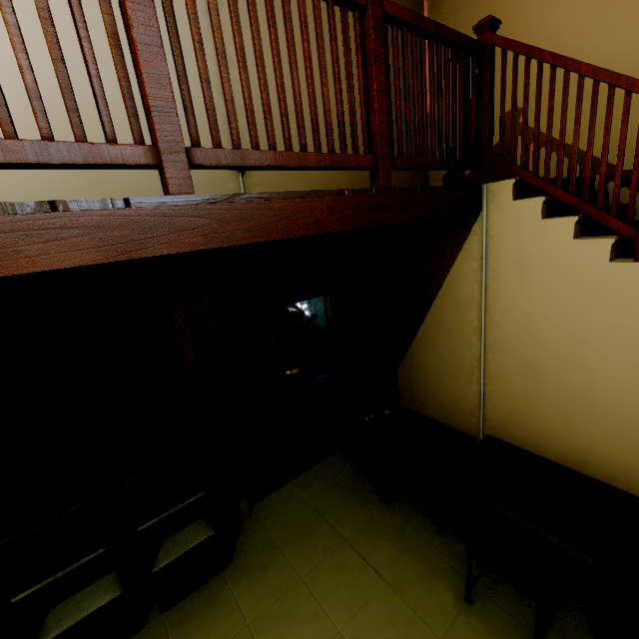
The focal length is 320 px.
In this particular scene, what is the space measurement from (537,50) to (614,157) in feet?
5.18

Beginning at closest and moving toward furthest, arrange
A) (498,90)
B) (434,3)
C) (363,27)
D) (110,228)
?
1. (110,228)
2. (363,27)
3. (498,90)
4. (434,3)

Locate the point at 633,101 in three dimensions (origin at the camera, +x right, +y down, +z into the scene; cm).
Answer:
(270, -187, 274)

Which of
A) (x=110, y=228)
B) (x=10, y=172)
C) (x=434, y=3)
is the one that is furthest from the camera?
(x=434, y=3)

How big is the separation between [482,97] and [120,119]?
262 cm

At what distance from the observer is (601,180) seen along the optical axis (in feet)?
6.53

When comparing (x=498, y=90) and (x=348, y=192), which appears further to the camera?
(x=498, y=90)

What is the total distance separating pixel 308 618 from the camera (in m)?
2.44

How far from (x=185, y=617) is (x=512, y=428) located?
10.2ft

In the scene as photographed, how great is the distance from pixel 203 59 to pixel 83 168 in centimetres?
62

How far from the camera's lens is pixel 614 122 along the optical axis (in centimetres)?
287

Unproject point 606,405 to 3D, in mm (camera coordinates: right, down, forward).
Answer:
(1981, 596, 2205)

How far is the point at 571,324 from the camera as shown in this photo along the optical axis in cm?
225

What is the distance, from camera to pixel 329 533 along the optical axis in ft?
10.1

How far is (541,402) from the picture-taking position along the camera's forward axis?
8.33ft

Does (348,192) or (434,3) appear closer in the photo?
(348,192)

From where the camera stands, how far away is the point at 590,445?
92.4 inches

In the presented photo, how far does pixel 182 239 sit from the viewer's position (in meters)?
1.23

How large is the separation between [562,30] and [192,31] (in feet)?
12.0

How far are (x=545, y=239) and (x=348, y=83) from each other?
5.51 feet

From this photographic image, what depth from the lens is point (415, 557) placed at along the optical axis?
2.78m

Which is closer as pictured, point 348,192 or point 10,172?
point 348,192

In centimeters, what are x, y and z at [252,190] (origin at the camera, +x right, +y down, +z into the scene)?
(-61, -118, 291)
